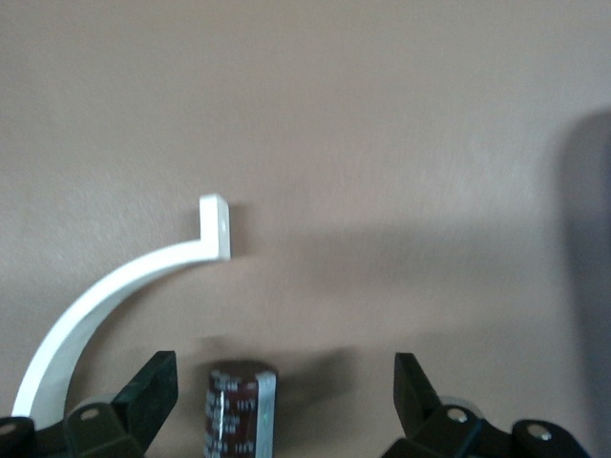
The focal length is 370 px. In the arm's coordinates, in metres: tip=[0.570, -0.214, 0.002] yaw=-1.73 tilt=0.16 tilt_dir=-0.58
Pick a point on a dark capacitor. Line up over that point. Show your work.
Dark capacitor: at (241, 411)
Going straight down, the gripper lands at: (285, 367)
Error right in the image ≈ -0.017 m
Error up in the image ≈ -0.007 m
Image right, in the arm's axes = (cos(yaw), sin(yaw)) = (cos(-1.73), sin(-1.73)) = (-0.159, -0.987)
Image up, in the arm's axes = (-sin(yaw), cos(yaw)) = (0.987, -0.159)
Move = error right · image right + error up · image up = -0.017 · (-0.159, -0.987) + (-0.007) · (0.987, -0.159) = (-0.004, 0.018) m
New position = tip + move = (0.570, -0.214) + (-0.004, 0.018) = (0.566, -0.196) m
Distance to move = √((-0.004)² + 0.018²) = 0.018 m
Already lined up (within 0.02 m)? 0.018 < 0.02, so yes
